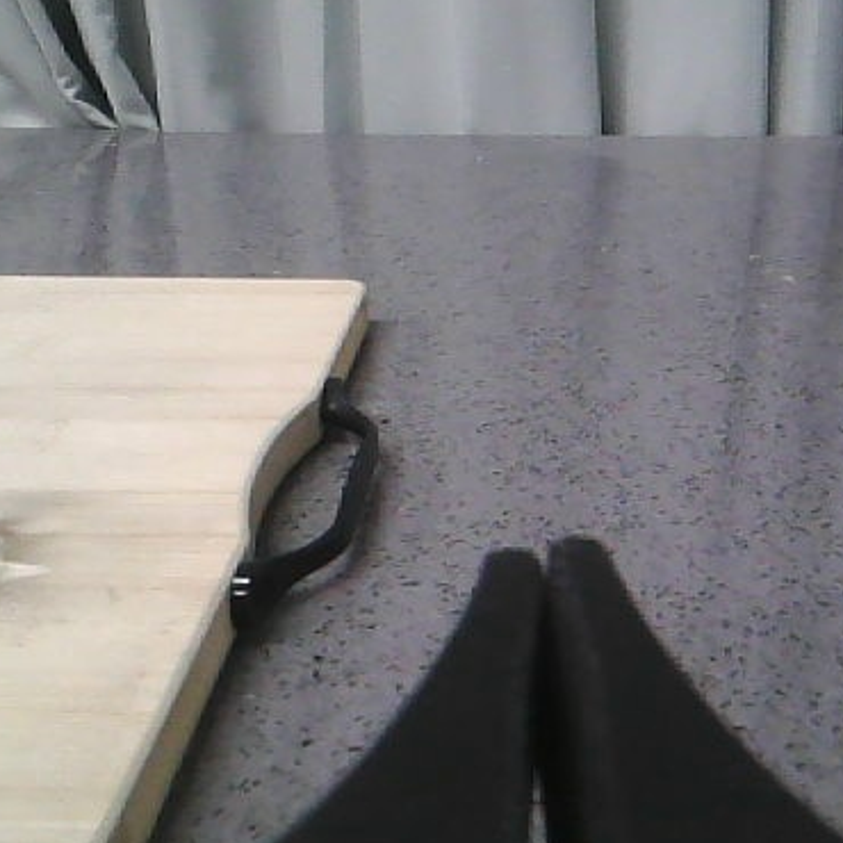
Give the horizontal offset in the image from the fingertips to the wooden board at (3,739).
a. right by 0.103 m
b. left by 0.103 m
b
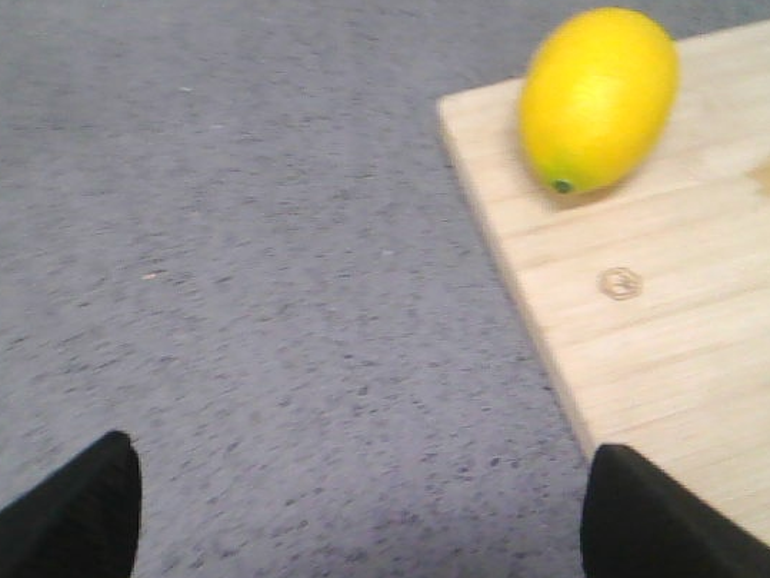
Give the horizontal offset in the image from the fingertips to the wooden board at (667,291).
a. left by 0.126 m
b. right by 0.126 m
b
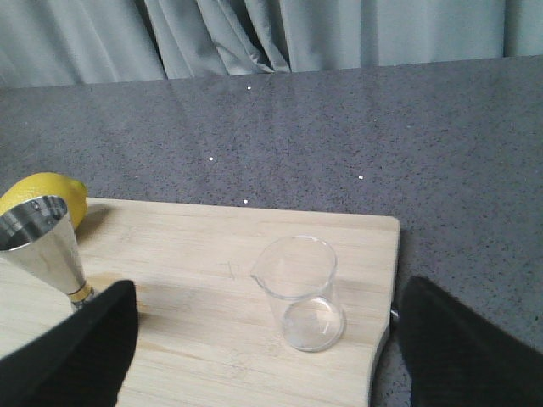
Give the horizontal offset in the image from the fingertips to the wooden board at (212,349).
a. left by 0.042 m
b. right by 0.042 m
a
